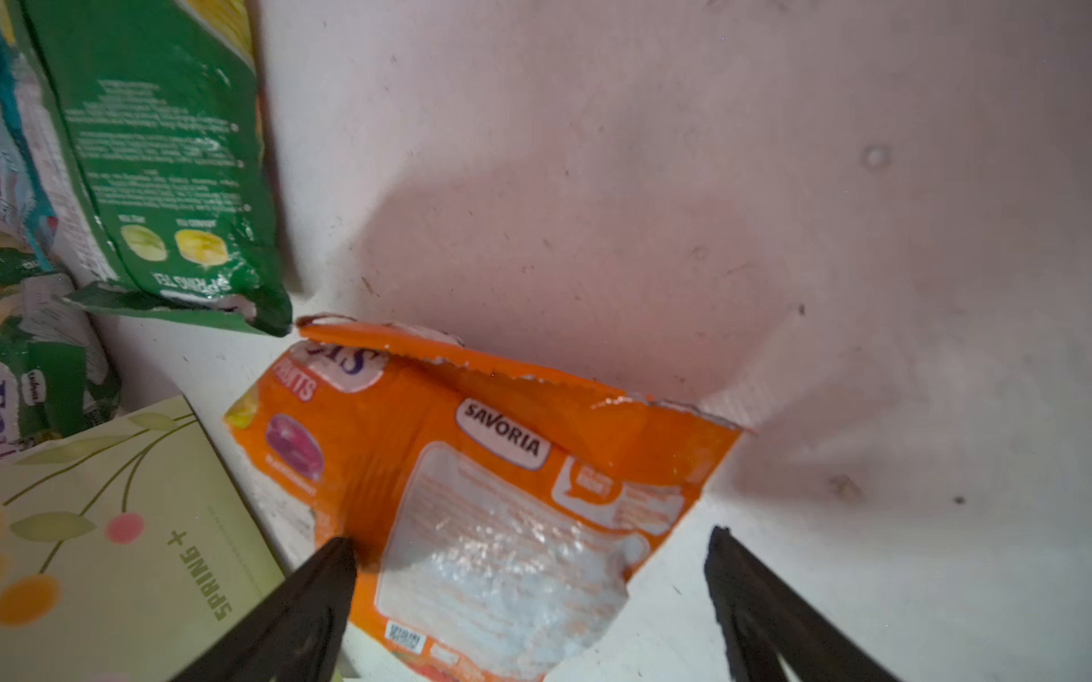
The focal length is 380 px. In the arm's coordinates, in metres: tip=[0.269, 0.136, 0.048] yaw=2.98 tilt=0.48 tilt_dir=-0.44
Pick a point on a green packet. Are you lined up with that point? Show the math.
Green packet: pixel (142, 74)
Spot straight below the gripper: (519, 558)
Gap right in the image: about -0.124 m
Gap up in the image: about 0.109 m
Image right, in the arm's axes = (cos(yaw), sin(yaw)) = (cos(2.98), sin(2.98)) = (-0.987, 0.161)
Image up, in the arm's axes = (-sin(yaw), cos(yaw)) = (-0.161, -0.987)
Move = gap right * image right + gap up * image up = -0.124 * (-0.987, 0.161) + 0.109 * (-0.161, -0.987) = (0.105, -0.128) m
New position = tip + move = (0.269, 0.136) + (0.105, -0.128) = (0.374, 0.008) m
Distance to move = sqrt(0.105^2 + (-0.128)^2) = 0.166 m
Lined up (within 0.02 m)? 0.166 >= 0.02, so no
